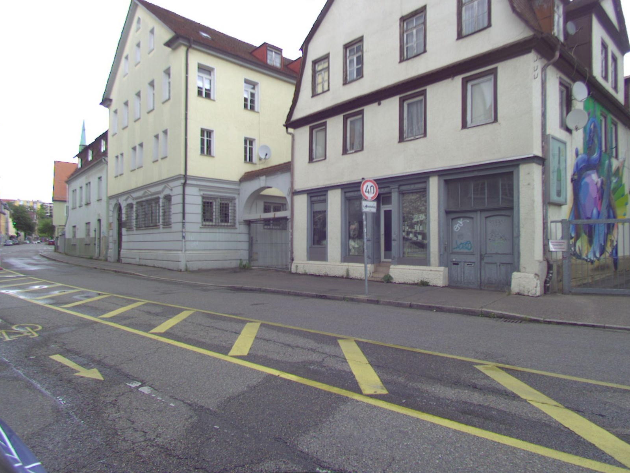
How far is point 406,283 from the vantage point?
518 inches

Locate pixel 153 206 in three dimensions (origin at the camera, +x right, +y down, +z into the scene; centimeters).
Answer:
(-892, -161, 2164)

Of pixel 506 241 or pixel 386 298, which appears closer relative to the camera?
pixel 386 298

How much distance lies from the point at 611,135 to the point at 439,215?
29.6 ft

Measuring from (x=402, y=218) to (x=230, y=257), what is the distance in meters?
10.3

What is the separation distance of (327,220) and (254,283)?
403cm

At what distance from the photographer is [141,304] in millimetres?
9350

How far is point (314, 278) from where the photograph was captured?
619 inches

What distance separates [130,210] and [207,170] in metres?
8.12

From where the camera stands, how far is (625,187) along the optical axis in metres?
16.8

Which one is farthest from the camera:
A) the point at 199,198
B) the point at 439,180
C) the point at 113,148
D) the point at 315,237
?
the point at 113,148

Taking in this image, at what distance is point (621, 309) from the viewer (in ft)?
28.0

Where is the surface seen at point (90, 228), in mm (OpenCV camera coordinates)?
(-18036, -597, 31375)

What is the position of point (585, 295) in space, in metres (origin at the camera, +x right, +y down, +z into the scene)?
(7.15, 1.52, 10.45)

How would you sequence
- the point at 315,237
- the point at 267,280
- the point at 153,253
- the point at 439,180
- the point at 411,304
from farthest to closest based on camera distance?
the point at 153,253 → the point at 315,237 → the point at 267,280 → the point at 439,180 → the point at 411,304

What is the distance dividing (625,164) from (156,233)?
2241 centimetres

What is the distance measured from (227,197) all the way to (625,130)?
18658 millimetres

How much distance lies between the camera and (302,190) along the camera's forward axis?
1710cm

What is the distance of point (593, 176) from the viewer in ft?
45.4

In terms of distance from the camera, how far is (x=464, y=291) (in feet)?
37.4

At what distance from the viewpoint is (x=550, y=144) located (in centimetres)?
1094

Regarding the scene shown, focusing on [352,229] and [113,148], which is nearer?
[352,229]

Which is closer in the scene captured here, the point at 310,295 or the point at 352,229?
the point at 310,295
